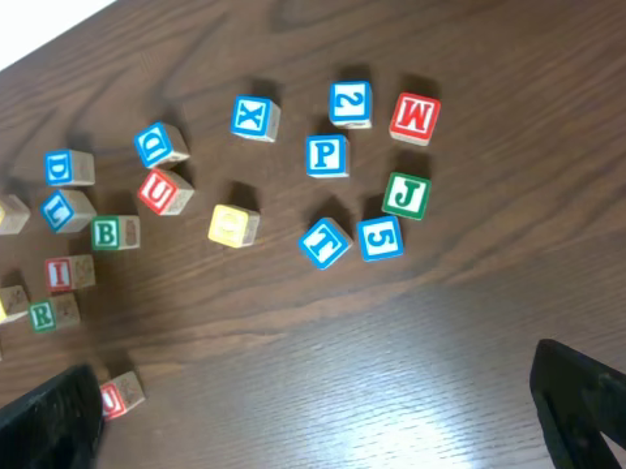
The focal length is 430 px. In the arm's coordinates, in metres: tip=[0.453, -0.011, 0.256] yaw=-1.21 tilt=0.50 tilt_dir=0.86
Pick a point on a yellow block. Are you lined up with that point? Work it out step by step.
Yellow block: at (230, 220)
Spot straight below the gripper: (384, 276)
Gap right in the image ~ -0.123 m
Gap up in the image ~ 0.045 m
Image right, in the arm's axes = (cos(yaw), sin(yaw)) = (cos(-1.21), sin(-1.21)) = (0.353, -0.936)
Image up, in the arm's axes = (-sin(yaw), cos(yaw)) = (0.936, 0.353)
Move = gap right * image right + gap up * image up = -0.123 * (0.353, -0.936) + 0.045 * (0.936, 0.353) = (-0.001, 0.131) m
Goal = tip + move = (0.453, -0.011) + (-0.001, 0.131) = (0.452, 0.120) m
Distance to move = sqrt((-0.001)**2 + 0.131**2) = 0.131 m
Lined up (within 0.02 m)? 0.131 >= 0.02, so no
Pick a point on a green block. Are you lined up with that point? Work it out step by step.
Green block: at (408, 188)
Spot straight below the gripper: (384, 276)
Gap right in the image ~ 0.019 m
Gap up in the image ~ 0.070 m
Image right, in the arm's axes = (cos(yaw), sin(yaw)) = (cos(-1.21), sin(-1.21)) = (0.353, -0.936)
Image up, in the arm's axes = (-sin(yaw), cos(yaw)) = (0.936, 0.353)
Move = gap right * image right + gap up * image up = 0.019 * (0.353, -0.936) + 0.070 * (0.936, 0.353) = (0.072, 0.007) m
Goal = tip + move = (0.453, -0.011) + (0.072, 0.007) = (0.525, -0.004) m
Distance to move = sqrt(0.072**2 + 0.007**2) = 0.072 m
Lined up (within 0.02 m)? 0.072 >= 0.02, so no
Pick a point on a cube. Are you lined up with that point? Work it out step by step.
Cube: at (256, 119)
Spot straight below the gripper: (384, 276)
Gap right in the image ~ -0.099 m
Gap up in the image ~ 0.127 m
Image right, in the arm's axes = (cos(yaw), sin(yaw)) = (cos(-1.21), sin(-1.21)) = (0.353, -0.936)
Image up, in the arm's axes = (-sin(yaw), cos(yaw)) = (0.936, 0.353)
Move = gap right * image right + gap up * image up = -0.099 * (0.353, -0.936) + 0.127 * (0.936, 0.353) = (0.084, 0.137) m
Goal = tip + move = (0.453, -0.011) + (0.084, 0.137) = (0.537, 0.126) m
Distance to move = sqrt(0.084**2 + 0.137**2) = 0.161 m
Lined up (within 0.02 m)? 0.161 >= 0.02, so no
